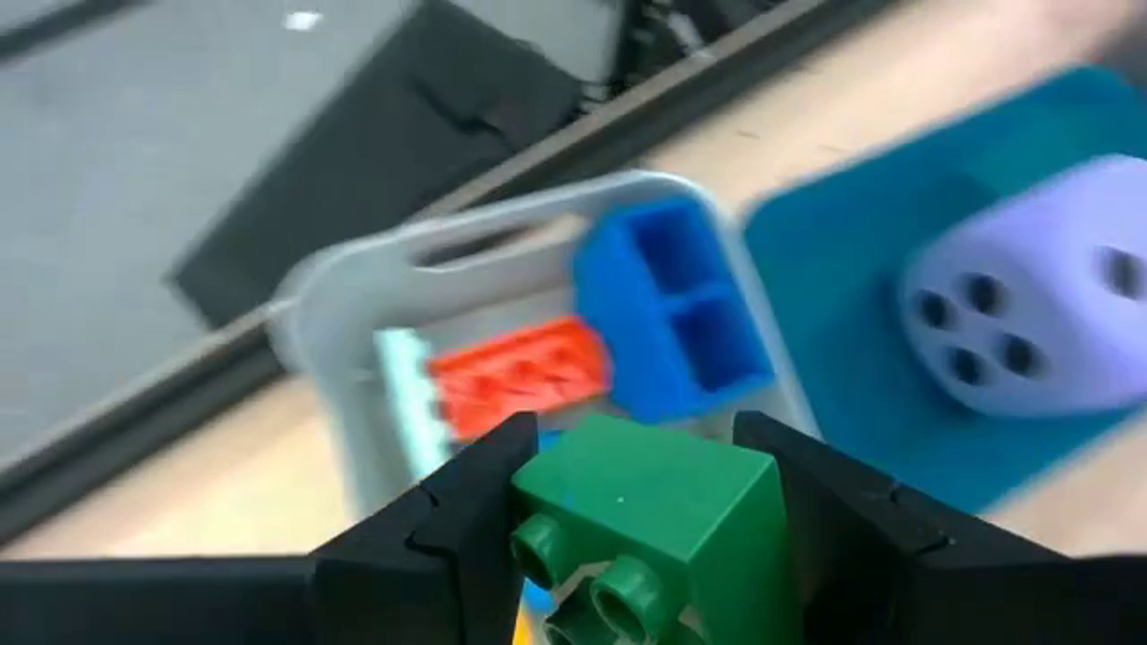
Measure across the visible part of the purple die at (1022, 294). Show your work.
Physical span ~ 8.3 cm
Edges: (1022, 194), (1022, 416)
Span in the image = 416 - 194 = 222 px
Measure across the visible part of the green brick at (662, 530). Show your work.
Physical span ~ 3.6 cm
Edges: (515, 530), (785, 530)
Span in the image = 785 - 515 = 270 px
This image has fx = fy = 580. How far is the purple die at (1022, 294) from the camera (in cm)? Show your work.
Depth = focal length * physical span / span in the image = 580 * 8.3 / 222 = 21.7 cm
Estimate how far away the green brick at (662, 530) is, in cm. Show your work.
Depth = focal length * physical span / span in the image = 580 * 3.6 / 270 = 7.7 cm
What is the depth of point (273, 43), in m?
1.221
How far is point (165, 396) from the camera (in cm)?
21.3
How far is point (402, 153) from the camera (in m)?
0.642
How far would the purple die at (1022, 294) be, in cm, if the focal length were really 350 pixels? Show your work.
Depth = focal length * physical span / span in the image = 350 * 8.3 / 222 = 13.1 cm
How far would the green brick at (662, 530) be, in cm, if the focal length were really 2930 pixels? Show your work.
Depth = focal length * physical span / span in the image = 2930 * 3.6 / 270 = 39.1 cm
